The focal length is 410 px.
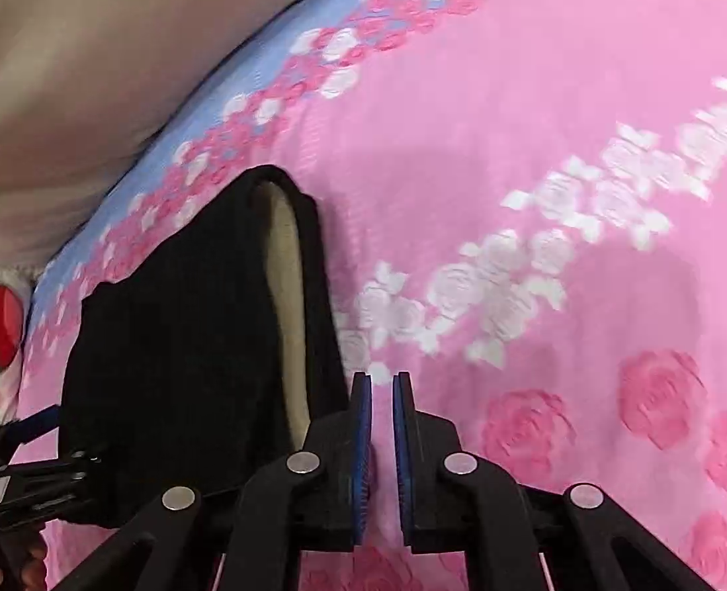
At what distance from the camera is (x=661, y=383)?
0.12 m

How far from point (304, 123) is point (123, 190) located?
0.39 m

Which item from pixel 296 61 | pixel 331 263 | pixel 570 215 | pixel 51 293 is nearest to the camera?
pixel 570 215

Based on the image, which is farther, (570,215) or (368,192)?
(368,192)

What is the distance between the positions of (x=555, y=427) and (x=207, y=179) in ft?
1.25

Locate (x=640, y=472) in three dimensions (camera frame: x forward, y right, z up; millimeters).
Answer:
(114, 101, -66)

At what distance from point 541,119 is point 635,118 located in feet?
0.17

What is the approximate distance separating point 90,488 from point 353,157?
26.9cm

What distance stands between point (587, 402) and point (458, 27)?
0.861 ft

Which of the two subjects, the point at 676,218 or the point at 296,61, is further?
the point at 296,61

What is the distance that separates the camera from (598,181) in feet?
0.53

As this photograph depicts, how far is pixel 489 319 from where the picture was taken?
17.1 centimetres

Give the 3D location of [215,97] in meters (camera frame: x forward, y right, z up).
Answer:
(0.442, -0.187, 0.245)

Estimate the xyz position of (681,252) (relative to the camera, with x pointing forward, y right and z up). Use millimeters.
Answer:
(130, 131, 17)

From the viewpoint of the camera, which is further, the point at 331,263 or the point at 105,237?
the point at 105,237

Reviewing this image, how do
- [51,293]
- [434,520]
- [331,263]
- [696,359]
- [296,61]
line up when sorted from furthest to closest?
1. [51,293]
2. [296,61]
3. [331,263]
4. [696,359]
5. [434,520]

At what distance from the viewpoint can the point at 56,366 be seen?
1.632 ft

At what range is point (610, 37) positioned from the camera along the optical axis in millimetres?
178

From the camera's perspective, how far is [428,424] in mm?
94

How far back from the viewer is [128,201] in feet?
1.65

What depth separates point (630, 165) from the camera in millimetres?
153

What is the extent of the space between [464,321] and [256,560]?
142 mm

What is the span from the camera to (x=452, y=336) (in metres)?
0.18
